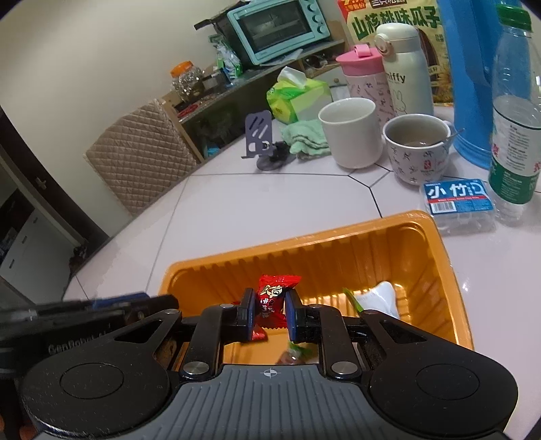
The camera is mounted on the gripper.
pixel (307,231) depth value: 32.2 cm
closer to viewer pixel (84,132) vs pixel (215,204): pixel (215,204)
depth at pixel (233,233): 37.9 cm
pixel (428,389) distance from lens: 4.2 cm
